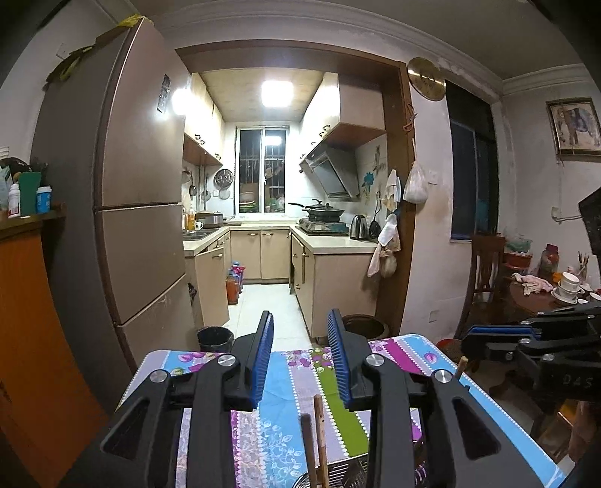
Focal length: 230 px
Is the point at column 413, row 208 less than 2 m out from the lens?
yes
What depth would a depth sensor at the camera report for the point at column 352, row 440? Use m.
~0.29 m
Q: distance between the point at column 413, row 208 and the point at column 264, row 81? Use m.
~1.86 m
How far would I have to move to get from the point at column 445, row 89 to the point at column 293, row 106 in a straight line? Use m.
~1.91 m
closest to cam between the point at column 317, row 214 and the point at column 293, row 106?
the point at column 317, row 214
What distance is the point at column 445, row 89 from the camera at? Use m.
~1.10 m
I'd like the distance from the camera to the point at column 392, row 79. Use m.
~1.17 m
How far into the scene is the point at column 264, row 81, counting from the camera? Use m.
~1.81 m
